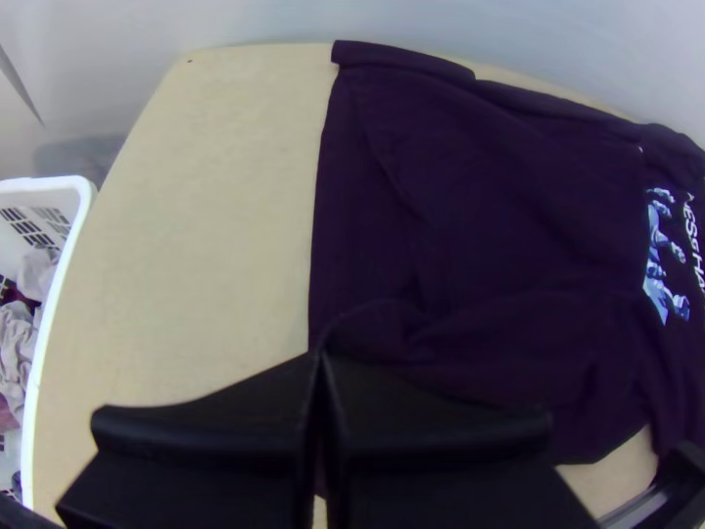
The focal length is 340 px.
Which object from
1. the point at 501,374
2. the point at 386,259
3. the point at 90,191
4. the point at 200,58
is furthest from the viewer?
the point at 200,58

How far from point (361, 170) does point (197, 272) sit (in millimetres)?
152

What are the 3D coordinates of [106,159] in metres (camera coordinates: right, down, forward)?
(-0.509, -0.227, 0.546)

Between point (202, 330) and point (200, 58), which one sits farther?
point (200, 58)

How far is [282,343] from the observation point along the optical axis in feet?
0.70

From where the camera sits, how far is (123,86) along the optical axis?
1.291 ft

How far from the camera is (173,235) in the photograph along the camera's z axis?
244 millimetres

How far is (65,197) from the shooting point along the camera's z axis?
28.3 cm

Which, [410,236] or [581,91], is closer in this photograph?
[410,236]

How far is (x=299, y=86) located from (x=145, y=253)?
22.6 cm

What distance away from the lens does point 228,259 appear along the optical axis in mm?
237

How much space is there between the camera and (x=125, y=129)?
478mm

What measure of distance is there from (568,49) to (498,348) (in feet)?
1.38

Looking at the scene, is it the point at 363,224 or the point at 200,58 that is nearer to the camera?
the point at 363,224

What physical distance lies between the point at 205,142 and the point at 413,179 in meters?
0.19

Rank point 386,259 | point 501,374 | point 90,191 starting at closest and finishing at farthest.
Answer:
point 501,374 < point 386,259 < point 90,191

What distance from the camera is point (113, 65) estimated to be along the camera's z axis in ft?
1.16

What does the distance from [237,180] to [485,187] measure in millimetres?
208

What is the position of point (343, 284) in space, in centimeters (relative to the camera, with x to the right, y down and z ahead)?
(-0.6, 1.4, 23.1)

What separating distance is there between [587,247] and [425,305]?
162 mm

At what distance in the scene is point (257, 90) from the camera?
0.32m

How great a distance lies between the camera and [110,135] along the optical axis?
0.49 metres

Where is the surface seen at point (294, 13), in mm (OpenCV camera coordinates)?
(-62, -309, 326)
